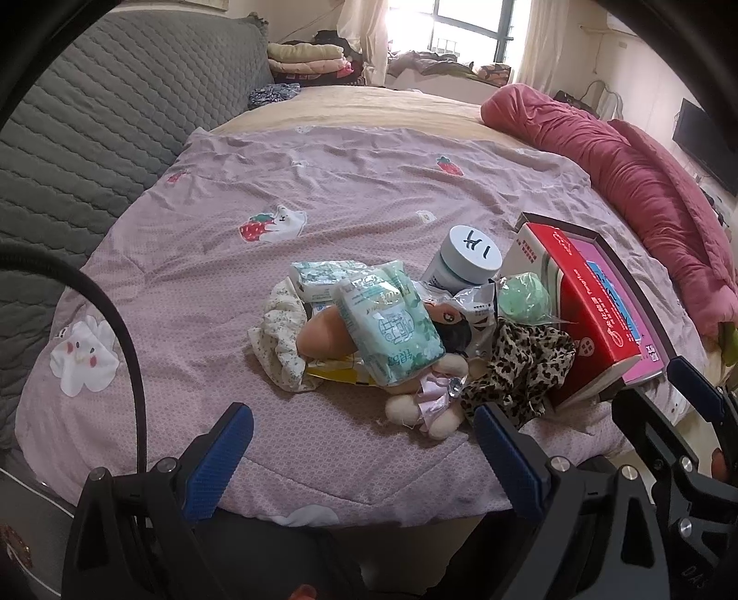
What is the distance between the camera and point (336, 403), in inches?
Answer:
approximately 8.5in
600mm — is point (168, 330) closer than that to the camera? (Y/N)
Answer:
Y
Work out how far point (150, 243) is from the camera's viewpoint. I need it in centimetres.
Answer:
approximately 31.0cm
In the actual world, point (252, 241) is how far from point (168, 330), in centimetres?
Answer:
approximately 15.2cm
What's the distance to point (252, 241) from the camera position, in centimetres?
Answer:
approximately 32.4cm
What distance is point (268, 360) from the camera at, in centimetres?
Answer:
approximately 21.4cm
